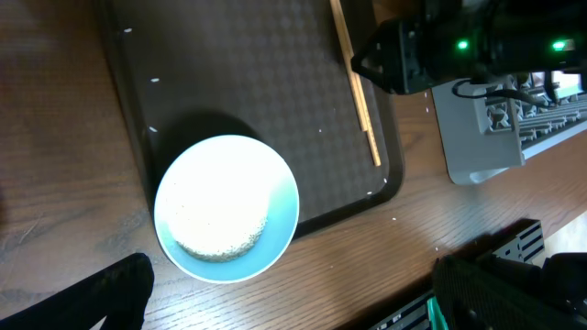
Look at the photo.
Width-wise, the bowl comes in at 4.7 inches.
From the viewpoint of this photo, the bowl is 10.7 inches away.
